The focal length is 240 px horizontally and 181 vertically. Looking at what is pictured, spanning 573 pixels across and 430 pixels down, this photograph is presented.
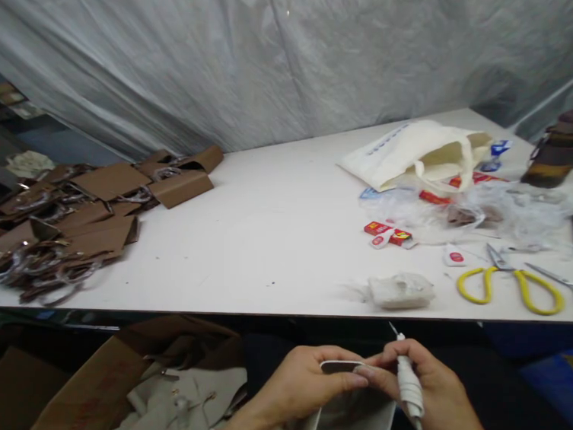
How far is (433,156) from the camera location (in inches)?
31.55

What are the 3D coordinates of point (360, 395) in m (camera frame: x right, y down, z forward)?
(0.108, 0.347, 0.310)

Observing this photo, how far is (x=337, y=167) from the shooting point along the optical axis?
970 millimetres

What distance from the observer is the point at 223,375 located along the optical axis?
697 mm

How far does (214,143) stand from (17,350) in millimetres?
1625

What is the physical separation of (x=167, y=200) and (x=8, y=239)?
51.9cm

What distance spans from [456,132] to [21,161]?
7.748 ft

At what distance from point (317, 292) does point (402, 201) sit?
1.231 feet

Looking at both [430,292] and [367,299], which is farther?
[367,299]

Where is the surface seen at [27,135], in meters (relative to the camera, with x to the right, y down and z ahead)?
(-1.571, -0.625, 1.582)

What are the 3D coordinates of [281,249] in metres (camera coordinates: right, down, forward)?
(-0.012, 0.123, 0.616)

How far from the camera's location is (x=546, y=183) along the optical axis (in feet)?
2.010

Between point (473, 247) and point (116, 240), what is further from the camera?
point (116, 240)

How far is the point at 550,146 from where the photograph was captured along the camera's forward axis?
1.777 ft

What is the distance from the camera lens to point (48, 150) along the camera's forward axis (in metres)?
1.627

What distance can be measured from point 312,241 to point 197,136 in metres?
1.279

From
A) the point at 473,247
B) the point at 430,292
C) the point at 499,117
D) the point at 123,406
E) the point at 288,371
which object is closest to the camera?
the point at 288,371

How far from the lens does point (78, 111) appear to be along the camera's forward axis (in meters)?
1.432

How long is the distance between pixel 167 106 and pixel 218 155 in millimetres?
382

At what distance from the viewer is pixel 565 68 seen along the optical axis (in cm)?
96.4

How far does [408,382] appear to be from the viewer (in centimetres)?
21.5

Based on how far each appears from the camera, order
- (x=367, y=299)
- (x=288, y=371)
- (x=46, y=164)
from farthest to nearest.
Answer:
(x=46, y=164) → (x=367, y=299) → (x=288, y=371)

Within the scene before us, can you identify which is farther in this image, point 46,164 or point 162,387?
point 46,164
